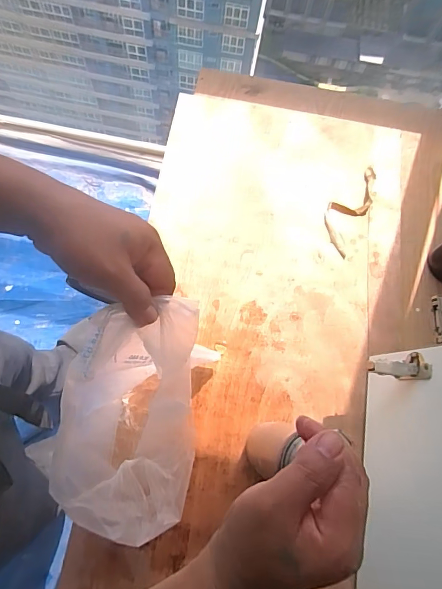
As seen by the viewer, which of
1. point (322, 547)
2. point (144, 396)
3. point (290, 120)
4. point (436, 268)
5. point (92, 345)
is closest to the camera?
point (322, 547)

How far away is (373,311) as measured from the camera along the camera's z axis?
698mm

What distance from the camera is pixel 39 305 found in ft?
4.166

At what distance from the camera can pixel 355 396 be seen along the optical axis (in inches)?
25.58

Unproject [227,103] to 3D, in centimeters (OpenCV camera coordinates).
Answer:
(1.4, -39.4, 81.6)

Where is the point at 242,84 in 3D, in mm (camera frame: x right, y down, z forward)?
(44, -438, 824)

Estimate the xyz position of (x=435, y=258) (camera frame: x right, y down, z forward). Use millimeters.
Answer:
(380, -66, 724)

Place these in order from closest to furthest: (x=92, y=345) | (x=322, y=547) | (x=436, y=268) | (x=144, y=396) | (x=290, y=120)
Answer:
(x=322, y=547) → (x=92, y=345) → (x=144, y=396) → (x=436, y=268) → (x=290, y=120)

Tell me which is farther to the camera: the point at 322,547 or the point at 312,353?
the point at 312,353

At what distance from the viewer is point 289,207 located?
2.446 feet

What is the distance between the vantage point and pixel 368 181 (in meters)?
0.754

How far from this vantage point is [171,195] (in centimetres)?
76.5

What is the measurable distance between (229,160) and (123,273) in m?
0.551

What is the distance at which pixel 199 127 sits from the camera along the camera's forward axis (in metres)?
0.800

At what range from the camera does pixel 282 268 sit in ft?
2.315

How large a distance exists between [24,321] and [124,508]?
94.2 centimetres

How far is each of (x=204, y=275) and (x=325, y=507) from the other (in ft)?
1.608

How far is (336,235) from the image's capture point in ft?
2.392

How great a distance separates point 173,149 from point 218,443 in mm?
546

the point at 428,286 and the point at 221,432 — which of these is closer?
the point at 221,432

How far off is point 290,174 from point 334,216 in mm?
117

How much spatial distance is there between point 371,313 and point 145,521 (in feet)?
1.520

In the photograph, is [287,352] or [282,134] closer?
[287,352]
